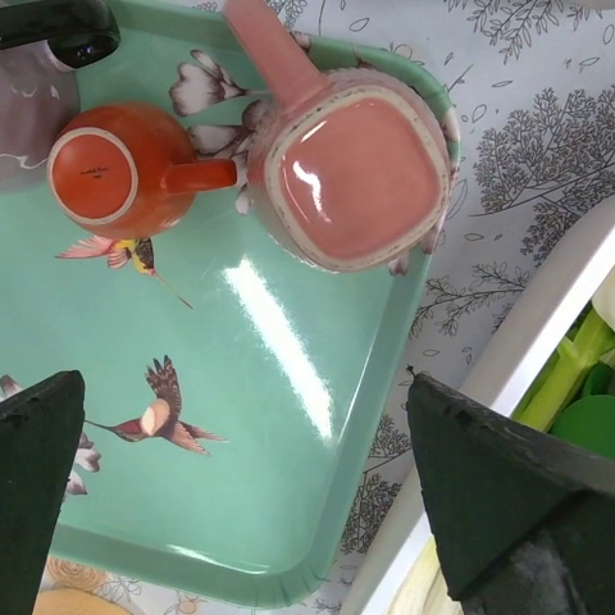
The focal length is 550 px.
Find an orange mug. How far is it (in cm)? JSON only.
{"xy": [128, 176], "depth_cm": 21.7}
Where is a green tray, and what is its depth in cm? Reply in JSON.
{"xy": [214, 524], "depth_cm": 32.9}
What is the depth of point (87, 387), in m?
0.310
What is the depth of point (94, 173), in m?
0.219
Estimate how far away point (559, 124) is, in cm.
24.8
